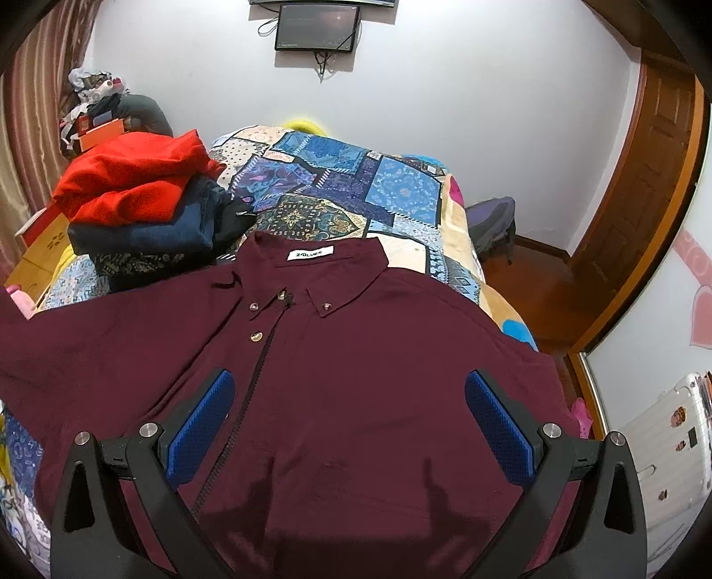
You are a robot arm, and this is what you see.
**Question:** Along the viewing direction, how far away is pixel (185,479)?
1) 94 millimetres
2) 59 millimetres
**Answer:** 2

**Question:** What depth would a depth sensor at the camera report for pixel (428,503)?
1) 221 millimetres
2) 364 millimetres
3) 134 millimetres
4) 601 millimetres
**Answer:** 3

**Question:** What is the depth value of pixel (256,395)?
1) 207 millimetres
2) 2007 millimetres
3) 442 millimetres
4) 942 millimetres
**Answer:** 1

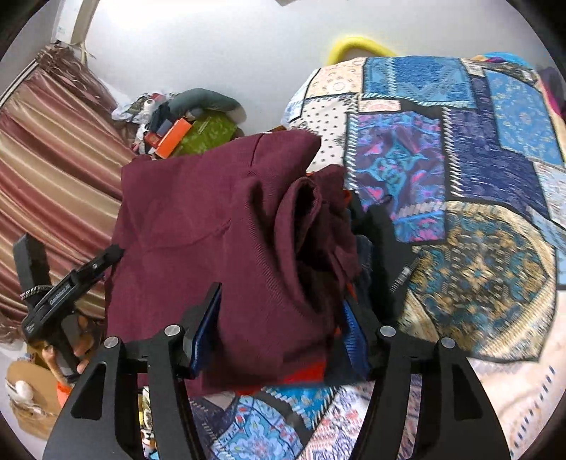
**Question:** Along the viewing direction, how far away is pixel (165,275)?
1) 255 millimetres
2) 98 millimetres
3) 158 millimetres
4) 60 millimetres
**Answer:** 3

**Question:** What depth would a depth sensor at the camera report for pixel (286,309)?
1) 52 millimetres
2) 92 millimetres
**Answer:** 2

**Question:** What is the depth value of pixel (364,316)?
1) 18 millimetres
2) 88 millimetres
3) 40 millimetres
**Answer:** 2

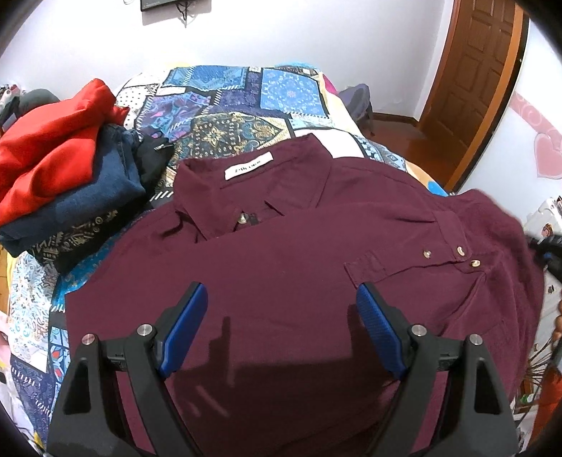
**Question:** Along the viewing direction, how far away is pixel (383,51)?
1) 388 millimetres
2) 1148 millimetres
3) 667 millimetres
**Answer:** 2

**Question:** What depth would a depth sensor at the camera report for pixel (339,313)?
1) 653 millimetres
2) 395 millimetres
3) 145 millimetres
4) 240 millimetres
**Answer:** 3

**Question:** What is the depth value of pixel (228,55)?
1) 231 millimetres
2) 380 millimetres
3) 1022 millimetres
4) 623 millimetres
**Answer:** 3

